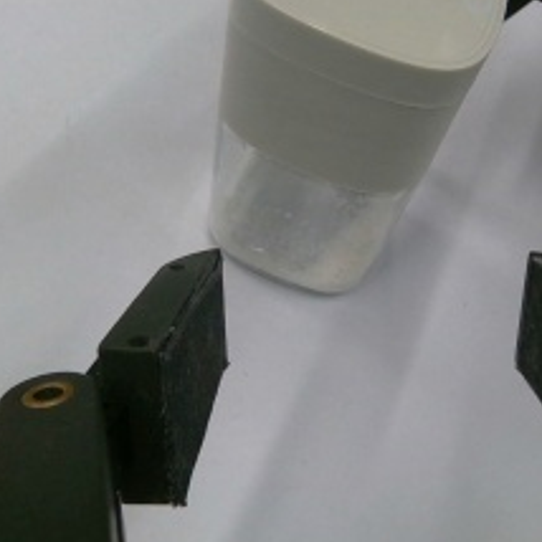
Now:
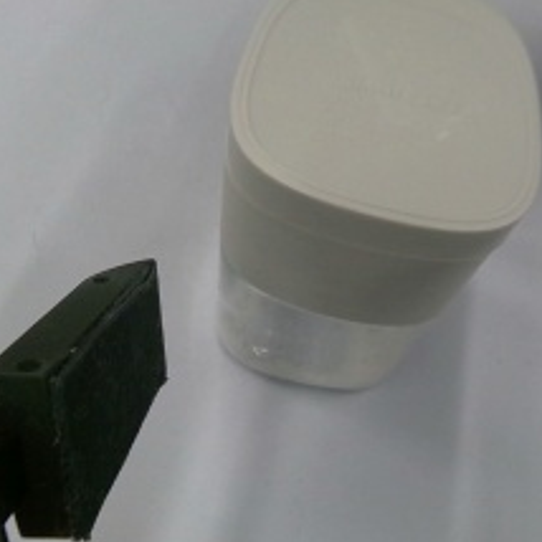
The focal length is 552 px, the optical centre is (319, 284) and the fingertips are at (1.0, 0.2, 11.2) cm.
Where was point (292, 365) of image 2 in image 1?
[277, 256]
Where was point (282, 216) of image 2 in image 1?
[275, 47]
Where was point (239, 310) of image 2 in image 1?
[229, 185]
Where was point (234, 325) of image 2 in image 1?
[224, 207]
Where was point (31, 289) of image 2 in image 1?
[54, 160]
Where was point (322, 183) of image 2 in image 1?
[310, 10]
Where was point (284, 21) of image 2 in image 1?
out of view
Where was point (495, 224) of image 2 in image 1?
[461, 64]
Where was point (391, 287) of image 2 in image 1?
[366, 135]
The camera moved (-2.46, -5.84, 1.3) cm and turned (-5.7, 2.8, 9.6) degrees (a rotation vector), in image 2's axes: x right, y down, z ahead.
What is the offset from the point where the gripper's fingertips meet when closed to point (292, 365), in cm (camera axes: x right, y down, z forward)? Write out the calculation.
Same point in image 1: (277, 256)
Lens distortion: small
Without the rotation = (277, 256) rotated by (5.7, -2.8, -9.6) degrees = (241, 210)
Disparity in y = 210 − 365 = -155 px
Pixels from centre = 210 − 284 = -74 px
Depth = (focal length × move down − pixels from centre × move ahead) / disparity = (552 × (-5.84) − (-74) × 1.3) / (-155) = (-3223.68 − (-96.2)) / (-155) = -3127.48 / (-155) = 20.2 cm
Right of the camera = (x − centre x) × depth / focal length = (292 − 319) × 20.2 / 552 = -1.0 cm
Down from the camera = (y − centre y) × depth / focal length = (365 − 284) × 20.2 / 552 = 3.0 cm
From the fingertips = (right, down, depth) − fingertips = (-1.0, 3.0, 20.2) − (1.0, 0.2, 11.2) = (-2.0, 2.8, 9.0) cm
Between the fingers? no
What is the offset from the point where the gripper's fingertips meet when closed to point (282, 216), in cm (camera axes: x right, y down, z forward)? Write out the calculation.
Same point in image 1: (275, 47)
Lens distortion: small
Without the rotation = (275, 47) rotated by (5.7, -2.8, -9.6) degrees = (199, -9)
Disparity in y = -9 − 216 = -225 px
Pixels from centre = -9 − 284 = -293 px
Depth = (focal length × move down − pixels from centre × move ahead) / disparity = (552 × (-5.84) − (-293) × 1.3) / (-225) = (-3223.68 − (-380.9)) / (-225) = -2842.78 / (-225) = 12.6 cm
Right of the camera = (x − centre x) × depth / focal length = (282 − 319) × 12.6 / 552 = -0.8 cm
Down from the camera = (y − centre y) × depth / focal length = (216 − 284) × 12.6 / 552 = -1.6 cm
From the fingertips = (right, down, depth) − fingertips = (-0.8, -1.6, 12.6) − (1.0, 0.2, 11.2) = (-1.8, -1.8, 1.4) cm
Between the fingers? no
